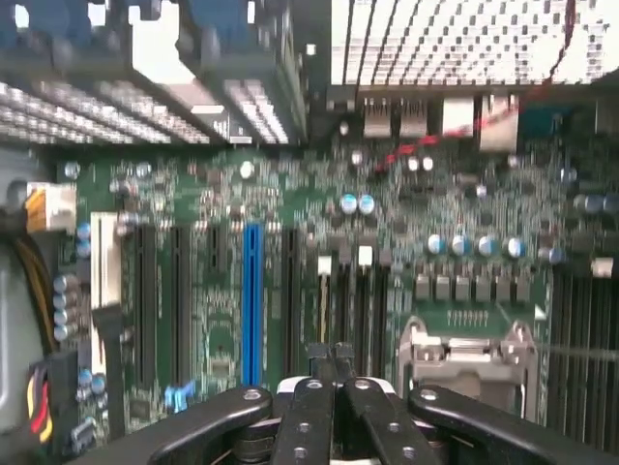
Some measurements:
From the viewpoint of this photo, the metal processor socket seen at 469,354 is 203 millimeters away.
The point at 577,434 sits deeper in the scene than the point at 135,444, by 126 millimeters.
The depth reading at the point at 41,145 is 207 millimeters.
